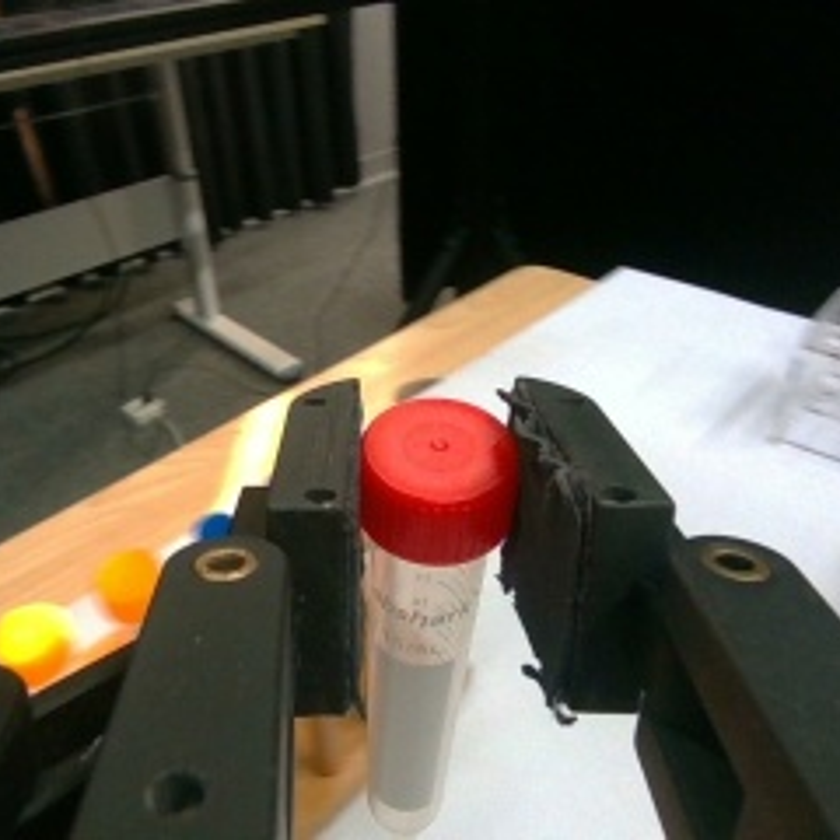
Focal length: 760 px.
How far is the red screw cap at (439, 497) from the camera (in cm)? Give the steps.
Actual span ≈ 1.9 cm
Edge pixels: (439, 400), (439, 561)
Apparent span = 561 - 400 = 161 px
Distance = focal length * actual span / apparent span = 760 * 1.9 / 161 = 9.0 cm
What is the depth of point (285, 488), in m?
0.076
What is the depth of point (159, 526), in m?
0.459
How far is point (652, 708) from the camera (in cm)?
7.2
